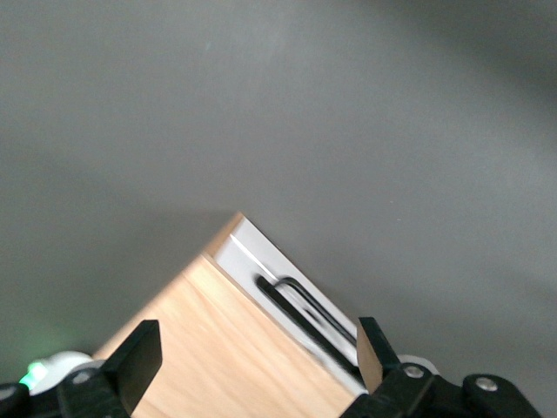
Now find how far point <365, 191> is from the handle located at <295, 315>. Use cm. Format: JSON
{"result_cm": 23.2}
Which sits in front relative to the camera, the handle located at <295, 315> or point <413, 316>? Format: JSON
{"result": "handle located at <295, 315>"}
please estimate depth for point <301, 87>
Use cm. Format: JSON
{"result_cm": 50.2}
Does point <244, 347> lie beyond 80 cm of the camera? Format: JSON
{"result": false}
